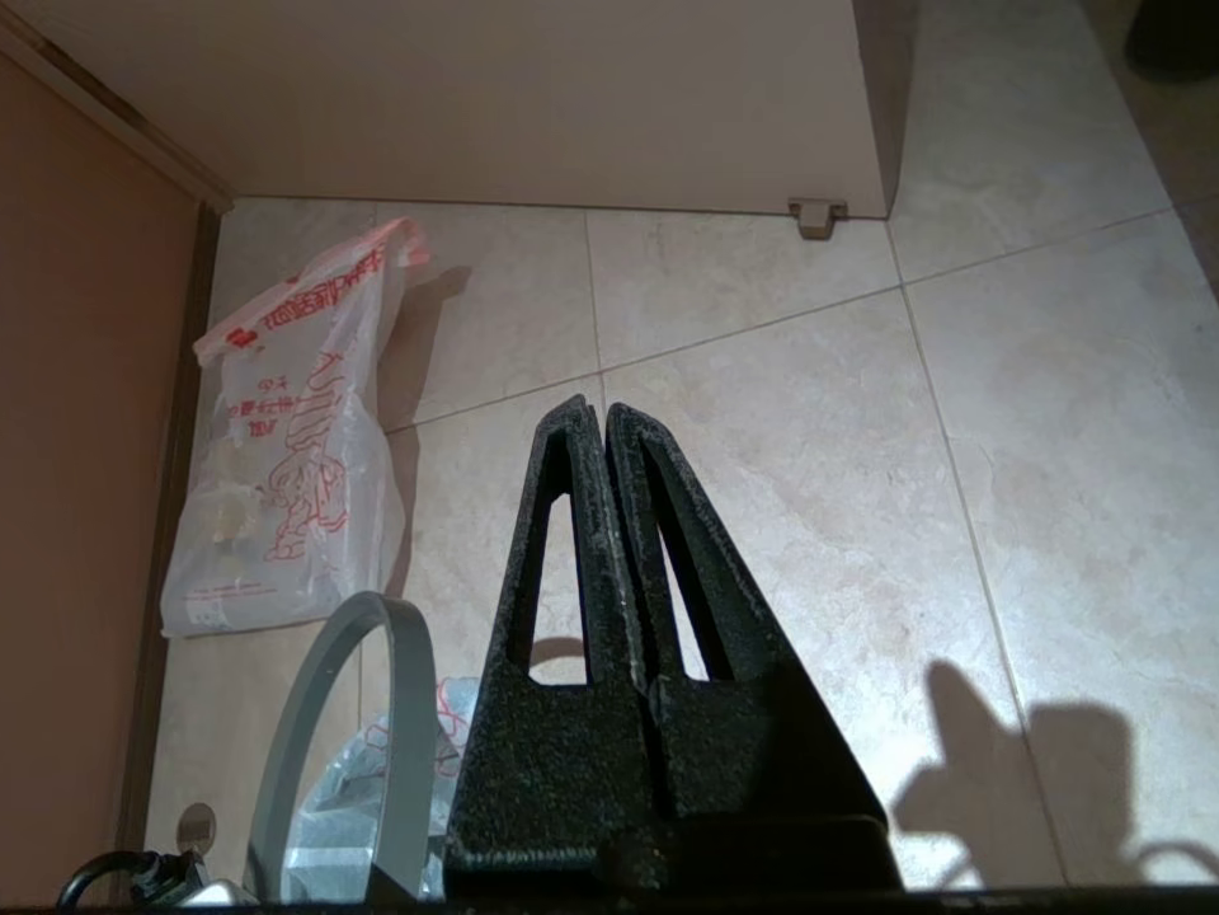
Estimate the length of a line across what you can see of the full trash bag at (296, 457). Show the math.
Physical size ≈ 42.7 cm
Edges: (274, 628), (323, 251)
Size in the image = √((323 − 274)² + (628 − 251)²) = 380 px
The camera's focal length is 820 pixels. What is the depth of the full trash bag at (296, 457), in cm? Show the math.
Depth = focal length × physical size ÷ size in the image = 820 × 42.7 ÷ 380 = 92.1 cm
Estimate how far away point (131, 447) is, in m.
1.050
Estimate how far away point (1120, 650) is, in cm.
57.6
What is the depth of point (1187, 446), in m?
0.597
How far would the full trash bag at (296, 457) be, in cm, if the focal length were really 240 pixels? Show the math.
Depth = focal length × physical size ÷ size in the image = 240 × 42.7 ÷ 380 = 27.0 cm
